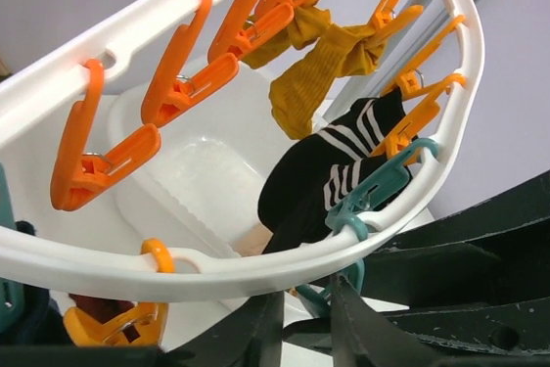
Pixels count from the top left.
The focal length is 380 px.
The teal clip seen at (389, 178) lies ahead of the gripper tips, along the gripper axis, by 4.4 centimetres.
